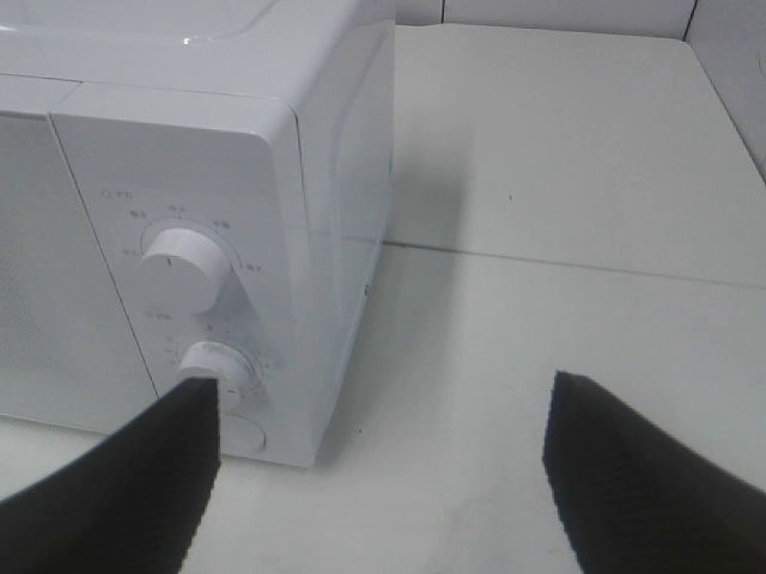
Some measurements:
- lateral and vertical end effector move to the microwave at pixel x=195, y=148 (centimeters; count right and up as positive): (-7.2, 3.0)
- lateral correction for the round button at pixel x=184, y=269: left
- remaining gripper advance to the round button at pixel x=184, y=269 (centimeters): 14.2
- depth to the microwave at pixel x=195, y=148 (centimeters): 24.0
